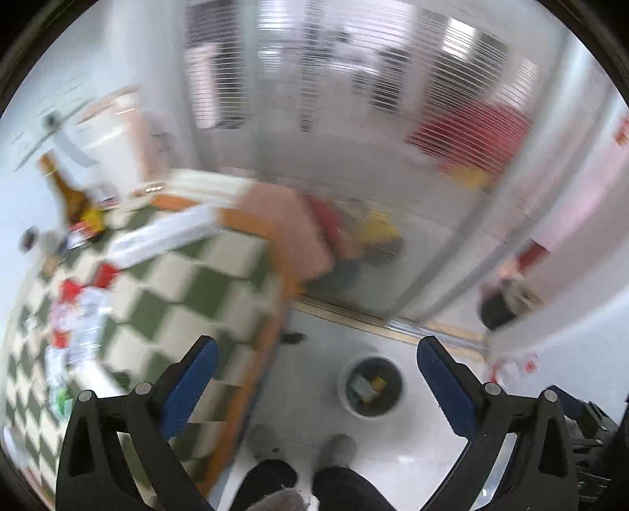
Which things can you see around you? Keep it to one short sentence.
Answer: I can see a checkered table, a bottle, a long white box, red packets, a bin, glass doors and a person's feet.
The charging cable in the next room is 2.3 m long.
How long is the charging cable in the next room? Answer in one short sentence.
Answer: The charging cable is 2.3 m long.
What's the depth to pixel (355, 149) in centimeters? Roughly is fine. Don't use digits.
Answer: forty-five centimetres
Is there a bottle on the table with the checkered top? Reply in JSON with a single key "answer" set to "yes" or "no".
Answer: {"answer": "yes"}
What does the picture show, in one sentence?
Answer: It looks down past two gripper jaws at a cluttered table with a green-and-white checkered top, a small open bin on a pale floor, and a person's feet, beside glass doors.
